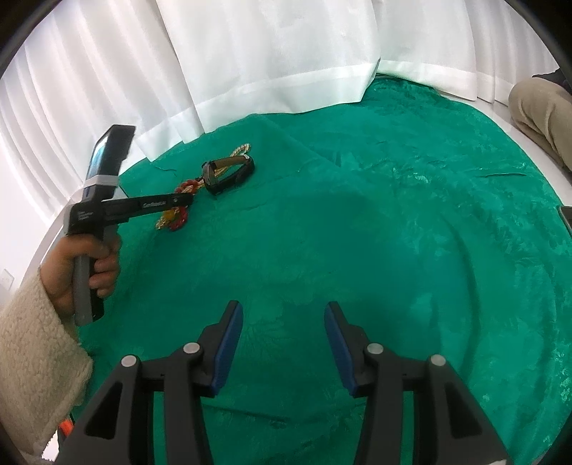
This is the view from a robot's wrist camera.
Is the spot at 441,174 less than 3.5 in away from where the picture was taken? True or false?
False
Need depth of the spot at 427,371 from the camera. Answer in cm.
6 cm
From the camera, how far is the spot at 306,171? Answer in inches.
10 in
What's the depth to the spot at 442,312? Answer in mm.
113 mm
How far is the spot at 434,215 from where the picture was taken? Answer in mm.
160 mm
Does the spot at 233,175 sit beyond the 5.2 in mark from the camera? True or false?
True
